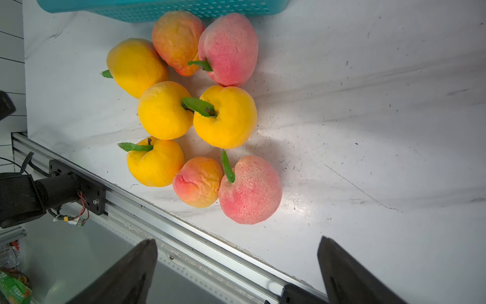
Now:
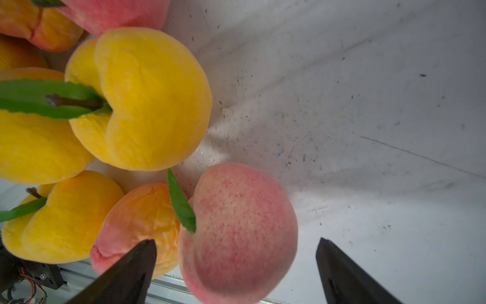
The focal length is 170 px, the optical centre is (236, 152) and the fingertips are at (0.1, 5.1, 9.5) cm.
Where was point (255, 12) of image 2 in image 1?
[287, 90]
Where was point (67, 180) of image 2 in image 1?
[165, 140]
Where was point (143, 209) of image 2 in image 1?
[205, 166]
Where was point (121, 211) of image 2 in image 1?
[195, 164]
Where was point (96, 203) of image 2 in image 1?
[176, 157]
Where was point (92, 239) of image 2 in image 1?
[170, 175]
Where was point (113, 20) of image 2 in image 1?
[228, 82]
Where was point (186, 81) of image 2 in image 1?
[251, 116]
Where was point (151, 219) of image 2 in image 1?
[208, 172]
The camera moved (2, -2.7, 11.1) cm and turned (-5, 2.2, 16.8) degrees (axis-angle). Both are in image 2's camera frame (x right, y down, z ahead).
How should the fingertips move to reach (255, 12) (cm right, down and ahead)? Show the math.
In image 1: (287, 90)
Lens distortion: small
With the camera's turn undone = (287, 90) rotated by (5, -2.2, -16.8) degrees = (259, 62)
Disparity in y = 62 - 12 = 50 px
Pixels from centre = 62 - 152 = -90 px
Depth = (focal length * move down - pixels from centre * move ahead) / disparity = (170 * (-2.7) - (-90) * 11.1) / 50 = (-459 - (-999)) / 50 = 540 / 50 = 10.8 cm
Right of the camera ~ 1.2 cm
Down from the camera ~ -8.3 cm
From the fingertips = (right, down, depth) - fingertips = (1.2, -8.3, 10.8) - (0.1, 5.1, 9.5) = (1.1, -13.4, 1.3) cm
If I closed now, would that point be between the fingertips? no
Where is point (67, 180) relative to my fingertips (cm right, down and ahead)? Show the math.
In image 1: (165, 140)
Lens distortion: small
With the camera's turn undone = (165, 140) rotated by (5, -2.2, -16.8) degrees = (154, 147)
Disparity in x = 154 - 67 = 87 px
Pixels from centre = 154 - 236 = -82 px
Depth = (focal length * move right - pixels from centre * move ahead) / disparity = (170 * 2 - (-82) * 11.1) / 87 = (340 - (-910.2)) / 87 = 1250.2 / 87 = 14.4 cm
Right of the camera ~ -14.4 cm
Down from the camera ~ 2.2 cm
From the fingertips = (right, down, depth) - fingertips = (-14.4, 2.2, 14.4) - (0.1, 5.1, 9.5) = (-14.5, -2.9, 4.9) cm
If I closed now, would that point be between the fingertips? no
